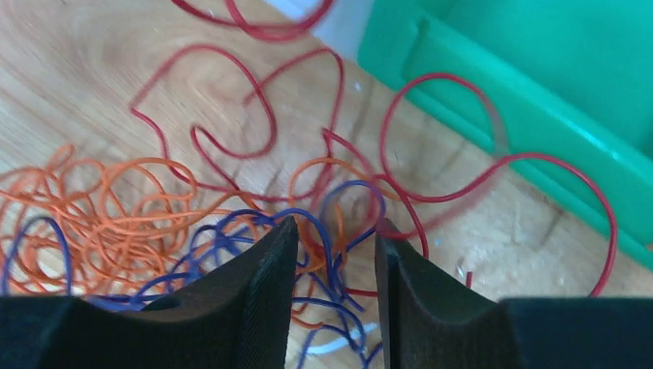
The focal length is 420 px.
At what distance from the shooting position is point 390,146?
0.530 feet

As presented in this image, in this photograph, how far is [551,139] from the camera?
109 millimetres

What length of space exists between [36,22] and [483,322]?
0.232m

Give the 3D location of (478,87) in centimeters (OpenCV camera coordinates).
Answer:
(4.2, -2.7, 11.3)

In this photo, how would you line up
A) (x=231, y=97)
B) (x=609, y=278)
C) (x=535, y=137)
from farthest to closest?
(x=231, y=97), (x=609, y=278), (x=535, y=137)

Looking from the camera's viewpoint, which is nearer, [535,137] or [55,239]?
[535,137]

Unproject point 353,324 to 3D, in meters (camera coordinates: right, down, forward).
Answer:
(0.011, 0.056, 0.167)

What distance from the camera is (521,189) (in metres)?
0.152

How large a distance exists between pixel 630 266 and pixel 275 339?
132 mm

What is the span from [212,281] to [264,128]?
0.093 metres

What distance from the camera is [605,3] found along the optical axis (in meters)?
0.141

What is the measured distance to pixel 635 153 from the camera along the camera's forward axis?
103 millimetres

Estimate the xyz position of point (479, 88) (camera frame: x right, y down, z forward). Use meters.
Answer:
(0.043, -0.027, 0.113)

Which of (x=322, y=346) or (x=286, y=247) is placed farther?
(x=322, y=346)

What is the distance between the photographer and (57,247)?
0.195 meters

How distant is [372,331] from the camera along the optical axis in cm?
16.5

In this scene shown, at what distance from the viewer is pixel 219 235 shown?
0.177m

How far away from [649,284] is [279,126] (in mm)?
151

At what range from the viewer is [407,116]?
0.160 m

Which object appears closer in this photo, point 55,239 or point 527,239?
point 527,239

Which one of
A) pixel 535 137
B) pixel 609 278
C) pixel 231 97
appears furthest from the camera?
pixel 231 97

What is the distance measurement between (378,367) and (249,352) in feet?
0.353
